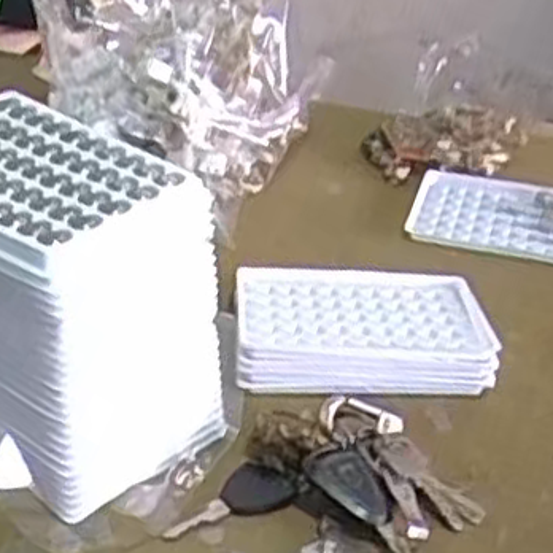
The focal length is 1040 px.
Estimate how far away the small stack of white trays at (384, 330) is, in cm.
55.5
